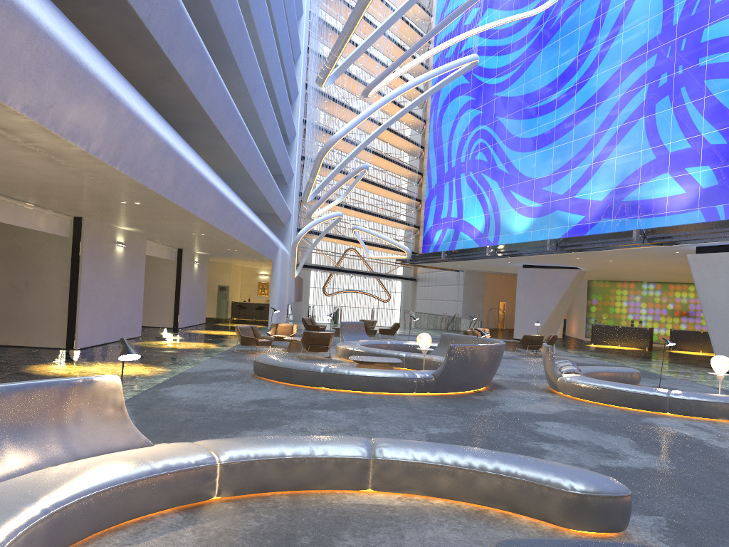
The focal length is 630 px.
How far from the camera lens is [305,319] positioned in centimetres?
2751

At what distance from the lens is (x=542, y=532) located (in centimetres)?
496

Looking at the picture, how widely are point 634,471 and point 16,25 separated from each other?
7731mm

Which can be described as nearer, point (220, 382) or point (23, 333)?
point (220, 382)

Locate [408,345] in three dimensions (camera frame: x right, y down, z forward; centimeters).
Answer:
(142, 165, 2051)

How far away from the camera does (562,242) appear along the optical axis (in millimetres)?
26146

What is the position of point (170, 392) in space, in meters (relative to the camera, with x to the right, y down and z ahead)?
(-3.23, 1.62, 10.49)

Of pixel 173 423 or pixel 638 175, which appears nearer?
pixel 173 423

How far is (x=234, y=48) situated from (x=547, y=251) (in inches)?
612

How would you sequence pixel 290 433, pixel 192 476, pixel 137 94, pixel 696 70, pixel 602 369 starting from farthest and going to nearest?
pixel 696 70, pixel 602 369, pixel 137 94, pixel 290 433, pixel 192 476

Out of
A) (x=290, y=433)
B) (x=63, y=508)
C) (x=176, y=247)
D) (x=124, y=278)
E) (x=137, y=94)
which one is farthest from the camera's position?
(x=176, y=247)

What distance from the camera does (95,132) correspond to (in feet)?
26.9

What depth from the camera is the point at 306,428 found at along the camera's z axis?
8313 millimetres

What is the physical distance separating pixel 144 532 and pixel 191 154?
10.2 m

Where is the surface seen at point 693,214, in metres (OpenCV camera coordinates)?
(11.44, -2.79, 21.91)

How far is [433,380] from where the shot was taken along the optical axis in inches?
466

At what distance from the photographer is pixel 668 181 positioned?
906 inches

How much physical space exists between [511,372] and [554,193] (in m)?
14.9

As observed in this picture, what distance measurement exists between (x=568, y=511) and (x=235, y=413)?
5369 mm

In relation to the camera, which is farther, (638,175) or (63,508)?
(638,175)

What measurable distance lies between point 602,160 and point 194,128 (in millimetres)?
16699

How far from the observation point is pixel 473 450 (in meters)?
5.76

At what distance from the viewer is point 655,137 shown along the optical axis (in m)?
23.7
